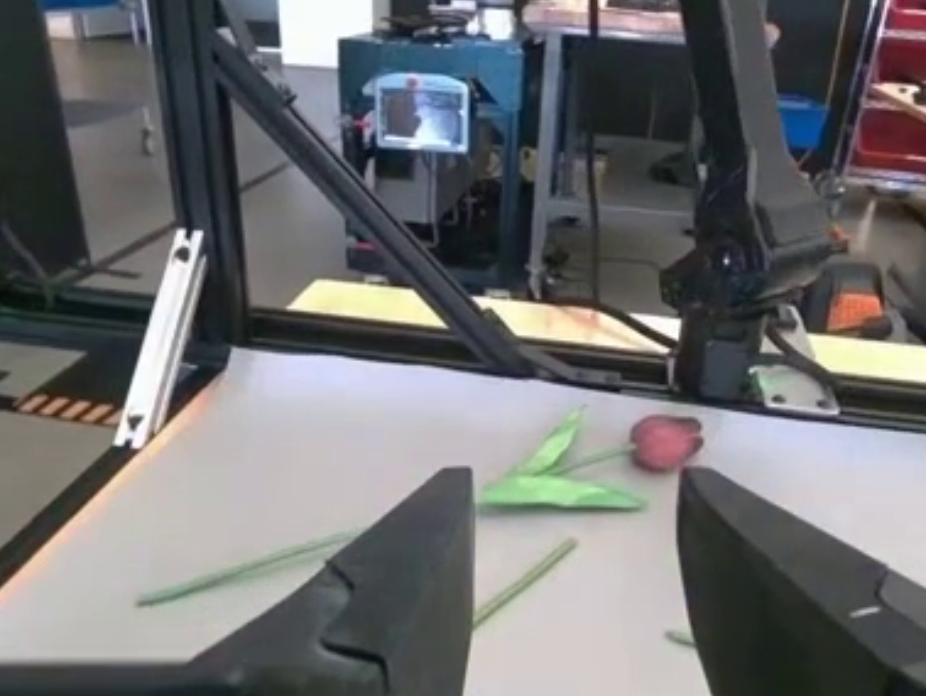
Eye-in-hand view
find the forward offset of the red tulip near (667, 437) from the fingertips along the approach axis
Approximately 34 cm
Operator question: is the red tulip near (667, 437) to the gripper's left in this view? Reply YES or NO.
NO
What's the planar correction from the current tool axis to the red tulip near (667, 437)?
Right 9 cm, down 16 cm
